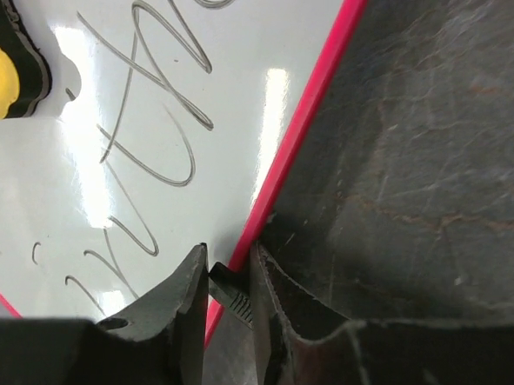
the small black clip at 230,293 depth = 6 inches
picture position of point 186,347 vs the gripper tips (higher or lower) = lower
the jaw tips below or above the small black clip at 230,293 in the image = above
